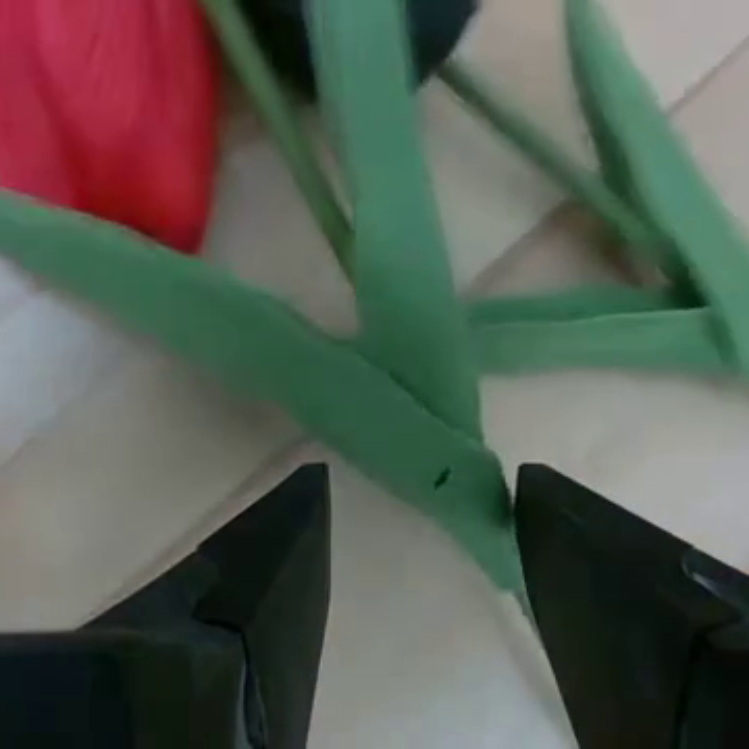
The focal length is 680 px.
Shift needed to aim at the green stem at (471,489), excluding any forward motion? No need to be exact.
7 mm right, 3 mm up.
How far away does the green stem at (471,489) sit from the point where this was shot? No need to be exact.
107 mm.
